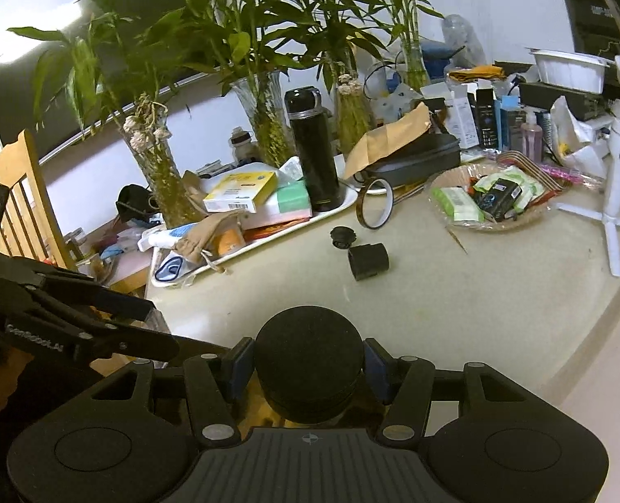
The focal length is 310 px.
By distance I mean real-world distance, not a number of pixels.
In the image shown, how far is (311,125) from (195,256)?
0.300m

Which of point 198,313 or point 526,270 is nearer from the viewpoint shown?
point 526,270

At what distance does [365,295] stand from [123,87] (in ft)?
1.920

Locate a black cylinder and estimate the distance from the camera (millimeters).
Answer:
(307, 370), 125 millimeters

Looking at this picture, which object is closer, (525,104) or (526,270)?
(526,270)

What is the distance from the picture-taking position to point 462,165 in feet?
1.987

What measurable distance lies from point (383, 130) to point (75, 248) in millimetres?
1065

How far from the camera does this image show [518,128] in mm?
553

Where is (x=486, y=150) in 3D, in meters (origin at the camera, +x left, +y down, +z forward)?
(-0.437, -0.259, 0.648)

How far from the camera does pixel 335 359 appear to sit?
0.418 feet

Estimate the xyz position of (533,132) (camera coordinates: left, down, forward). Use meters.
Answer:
(-0.493, -0.275, 0.512)

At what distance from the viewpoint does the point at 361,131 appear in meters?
0.713

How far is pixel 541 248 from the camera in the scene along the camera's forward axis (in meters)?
0.360

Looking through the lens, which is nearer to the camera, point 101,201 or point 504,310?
point 504,310

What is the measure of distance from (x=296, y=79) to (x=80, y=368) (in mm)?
1225

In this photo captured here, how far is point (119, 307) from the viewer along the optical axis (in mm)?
215

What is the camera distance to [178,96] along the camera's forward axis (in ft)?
3.179

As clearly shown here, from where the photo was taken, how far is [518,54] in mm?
919
